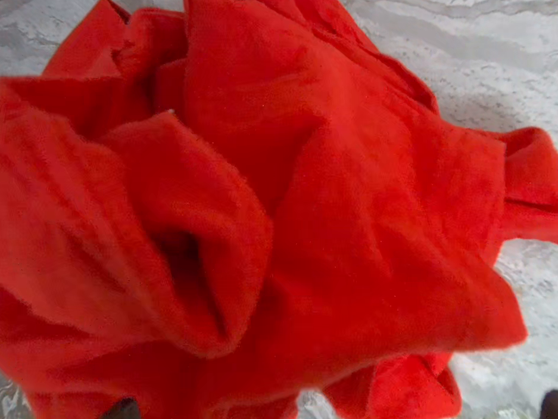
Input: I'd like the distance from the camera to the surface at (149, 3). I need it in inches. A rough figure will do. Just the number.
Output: 10
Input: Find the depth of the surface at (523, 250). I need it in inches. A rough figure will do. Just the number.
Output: 7
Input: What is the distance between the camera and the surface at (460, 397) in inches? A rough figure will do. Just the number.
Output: 6
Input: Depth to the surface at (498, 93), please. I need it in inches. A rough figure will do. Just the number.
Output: 7
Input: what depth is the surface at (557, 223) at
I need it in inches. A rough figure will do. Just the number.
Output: 5
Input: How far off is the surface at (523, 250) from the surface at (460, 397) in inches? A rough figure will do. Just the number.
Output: 3
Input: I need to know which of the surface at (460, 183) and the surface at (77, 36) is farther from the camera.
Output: surface at (77, 36)
